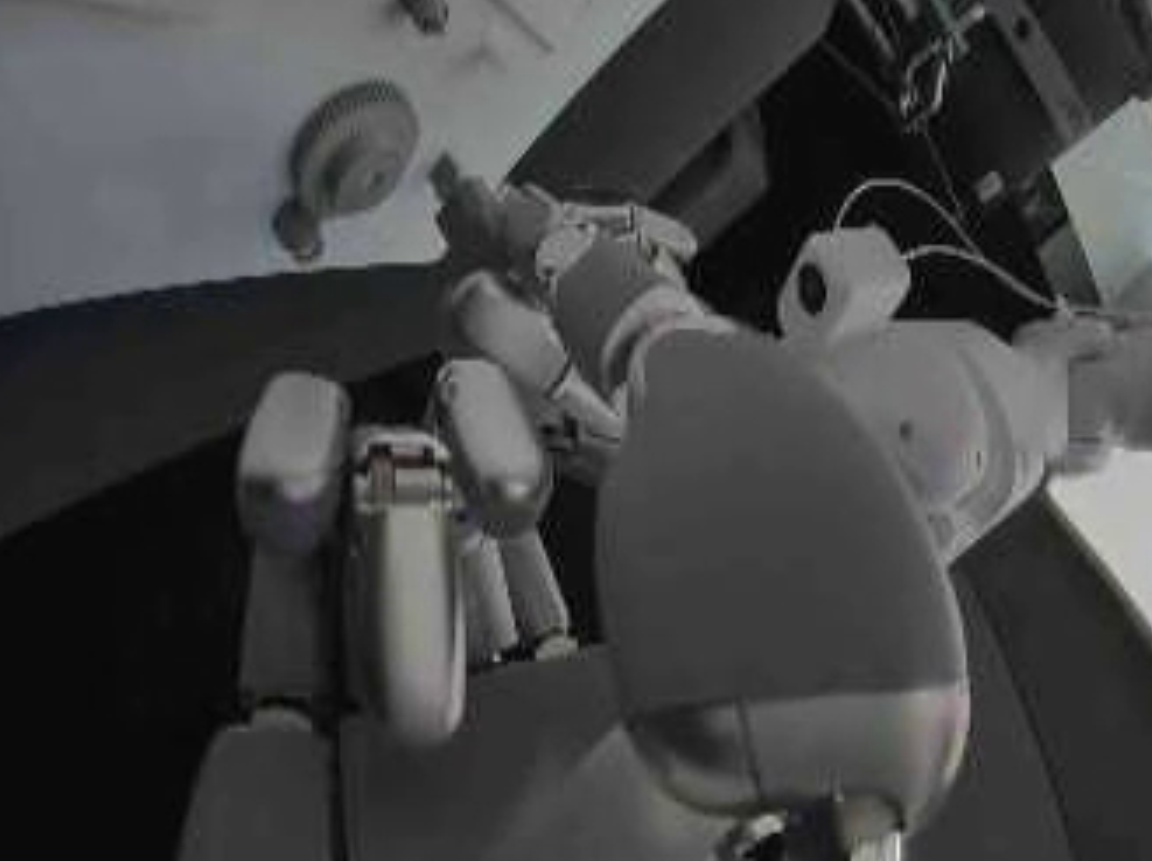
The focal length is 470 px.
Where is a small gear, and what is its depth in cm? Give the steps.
Location: (372, 138)
Opposite edges: (313, 229), (386, 82)
Apparent span = sqrt((386 - 313)^2 + (229 - 82)^2) = 164 px
Real span ≈ 6.5 cm
Distance = focal length * real span / apparent span = 470 * 6.5 / 164 = 18.6 cm
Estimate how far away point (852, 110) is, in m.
2.44
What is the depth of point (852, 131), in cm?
246.5
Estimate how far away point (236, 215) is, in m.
0.17
